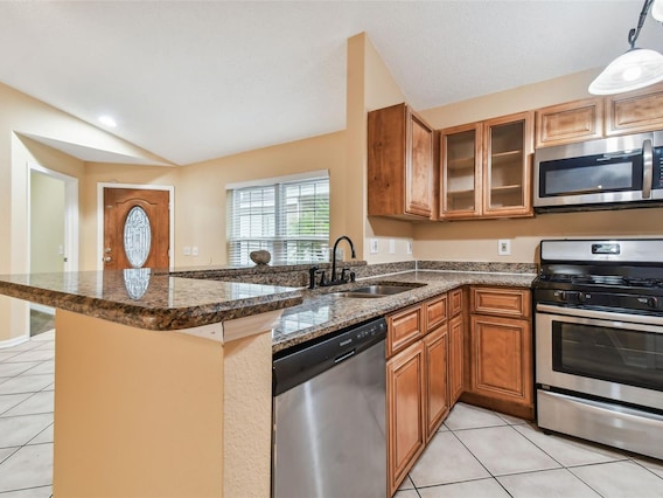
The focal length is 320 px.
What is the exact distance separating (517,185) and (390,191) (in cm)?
108

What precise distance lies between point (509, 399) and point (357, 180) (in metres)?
1.85

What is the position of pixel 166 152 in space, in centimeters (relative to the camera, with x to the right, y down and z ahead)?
(-239, -140, 483)

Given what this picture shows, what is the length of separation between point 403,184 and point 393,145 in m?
0.29

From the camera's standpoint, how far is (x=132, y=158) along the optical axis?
4.81 meters

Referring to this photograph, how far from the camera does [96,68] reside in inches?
122

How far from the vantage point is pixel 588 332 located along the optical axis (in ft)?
5.99

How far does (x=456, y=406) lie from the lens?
91.5 inches

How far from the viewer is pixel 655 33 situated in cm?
206

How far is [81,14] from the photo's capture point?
251 cm

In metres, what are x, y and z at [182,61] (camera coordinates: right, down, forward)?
(-1.26, -1.60, 2.83)

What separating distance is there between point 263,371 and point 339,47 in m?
2.59

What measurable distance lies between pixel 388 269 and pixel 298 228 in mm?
1667

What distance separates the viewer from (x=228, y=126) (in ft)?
12.7

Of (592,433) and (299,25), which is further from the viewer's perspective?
(299,25)

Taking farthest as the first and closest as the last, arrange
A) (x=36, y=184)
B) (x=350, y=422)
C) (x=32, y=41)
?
1. (x=36, y=184)
2. (x=32, y=41)
3. (x=350, y=422)

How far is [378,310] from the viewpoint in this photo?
1.26 meters

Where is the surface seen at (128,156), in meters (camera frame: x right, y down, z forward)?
(-2.83, -1.31, 4.70)

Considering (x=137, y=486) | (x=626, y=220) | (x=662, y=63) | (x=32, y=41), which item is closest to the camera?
(x=137, y=486)

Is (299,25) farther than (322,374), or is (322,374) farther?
(299,25)

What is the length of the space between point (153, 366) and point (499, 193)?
103 inches

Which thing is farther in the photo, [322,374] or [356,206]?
[356,206]

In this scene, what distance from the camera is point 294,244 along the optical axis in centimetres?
408
